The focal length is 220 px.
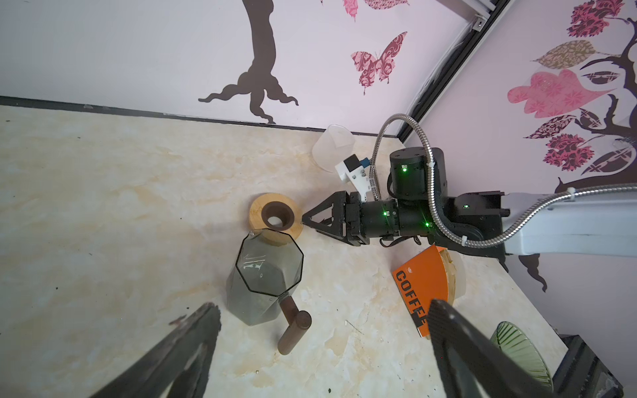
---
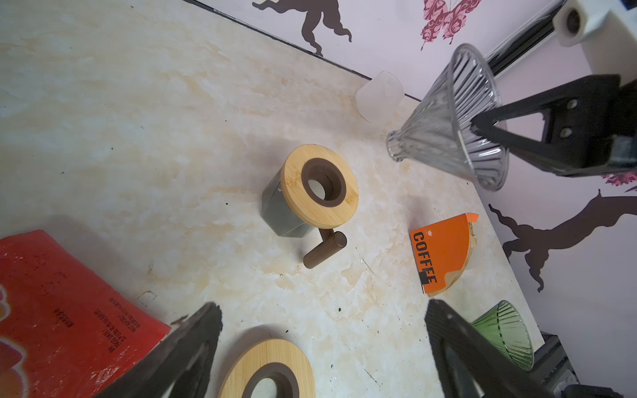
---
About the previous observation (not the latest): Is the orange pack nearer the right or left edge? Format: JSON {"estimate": "right"}
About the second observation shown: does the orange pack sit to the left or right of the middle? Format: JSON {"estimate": "right"}
